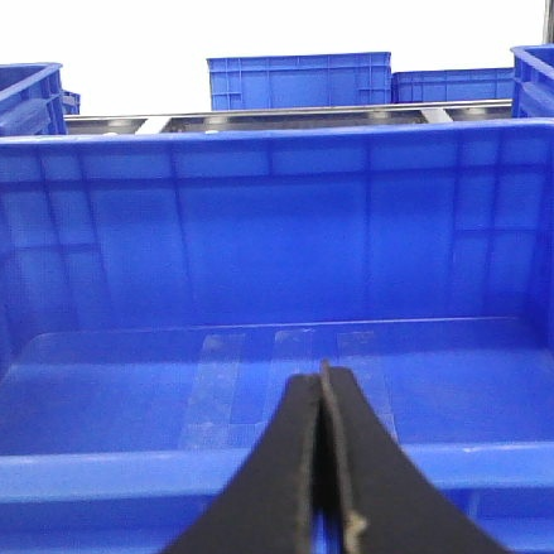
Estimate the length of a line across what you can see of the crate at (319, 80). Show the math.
Actual size: about 33.8 cm
Edges: (211, 84), (390, 78)
Size in the image = sqrt((390 - 211)^2 + (84 - 78)^2) = 179 px
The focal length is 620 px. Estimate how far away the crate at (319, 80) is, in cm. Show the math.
Distance from the camera = focal length * actual size / size in the image = 620 * 33.8 / 179 = 117.1 cm
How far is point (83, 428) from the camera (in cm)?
38.7
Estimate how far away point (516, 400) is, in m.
0.39
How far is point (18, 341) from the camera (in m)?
0.46
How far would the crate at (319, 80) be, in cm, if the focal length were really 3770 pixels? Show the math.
Distance from the camera = focal length * actual size / size in the image = 3770 * 33.8 / 179 = 711.9 cm
